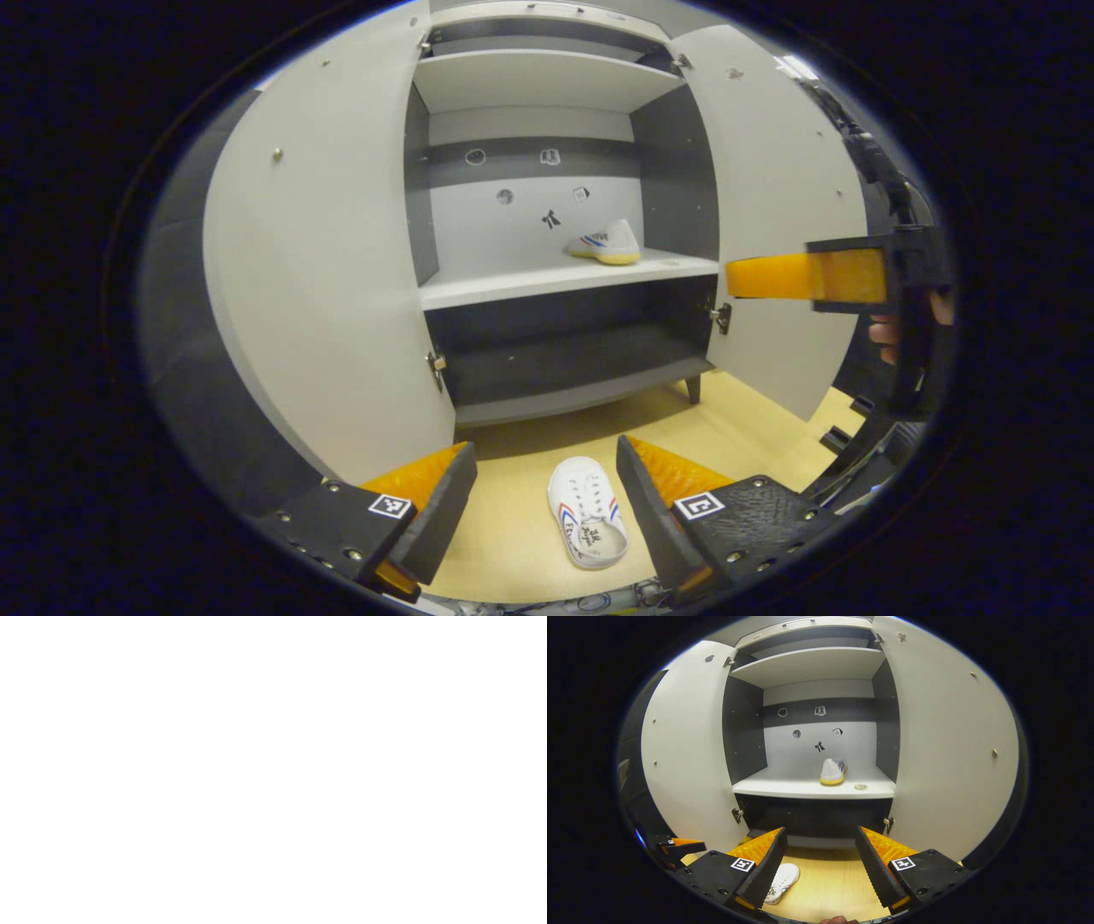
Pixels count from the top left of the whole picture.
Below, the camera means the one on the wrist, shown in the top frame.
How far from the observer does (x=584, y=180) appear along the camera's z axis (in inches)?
21.15

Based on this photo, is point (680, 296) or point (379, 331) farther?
point (680, 296)

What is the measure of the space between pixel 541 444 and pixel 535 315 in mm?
296

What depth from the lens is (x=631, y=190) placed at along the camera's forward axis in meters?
0.566

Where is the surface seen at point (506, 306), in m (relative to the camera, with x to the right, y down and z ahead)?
(-0.084, -0.013, 0.560)

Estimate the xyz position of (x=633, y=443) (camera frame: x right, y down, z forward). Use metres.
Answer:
(0.046, 0.080, 0.124)

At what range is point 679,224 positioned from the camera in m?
0.476

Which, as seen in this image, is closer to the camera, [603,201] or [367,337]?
[367,337]

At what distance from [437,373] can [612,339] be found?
0.367 metres

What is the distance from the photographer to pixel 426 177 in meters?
0.441

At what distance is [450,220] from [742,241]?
0.539m

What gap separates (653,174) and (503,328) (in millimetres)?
516

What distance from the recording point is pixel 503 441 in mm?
442

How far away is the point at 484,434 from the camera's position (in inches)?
18.13

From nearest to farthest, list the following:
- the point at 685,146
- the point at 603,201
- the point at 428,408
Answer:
the point at 428,408
the point at 685,146
the point at 603,201

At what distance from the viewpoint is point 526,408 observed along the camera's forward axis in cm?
36.6

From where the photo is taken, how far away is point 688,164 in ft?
1.304
